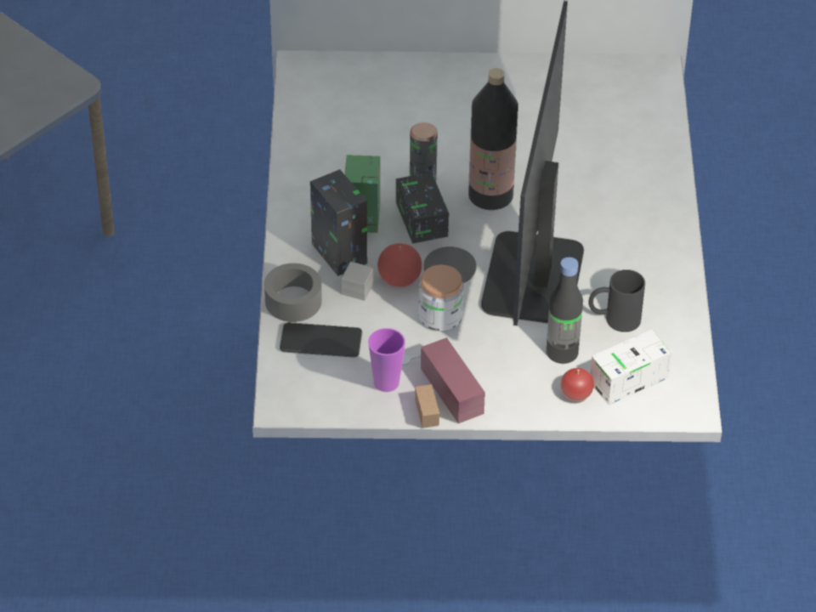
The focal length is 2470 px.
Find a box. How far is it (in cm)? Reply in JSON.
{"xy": [338, 221], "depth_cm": 454.0}
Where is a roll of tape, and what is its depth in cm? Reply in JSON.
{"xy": [292, 305], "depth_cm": 453.0}
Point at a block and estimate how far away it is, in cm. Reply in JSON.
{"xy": [357, 280], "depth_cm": 457.2}
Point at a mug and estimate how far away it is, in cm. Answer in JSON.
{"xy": [622, 300], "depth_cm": 449.1}
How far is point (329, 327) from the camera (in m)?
4.542
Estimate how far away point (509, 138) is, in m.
4.646
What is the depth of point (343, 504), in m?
5.294
